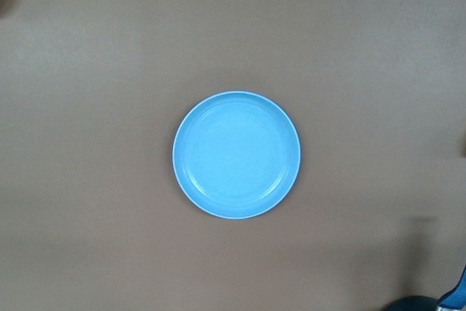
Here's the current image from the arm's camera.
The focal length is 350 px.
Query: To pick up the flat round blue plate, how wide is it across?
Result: 7.8 inches
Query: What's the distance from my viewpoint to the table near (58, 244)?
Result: 24.3 inches
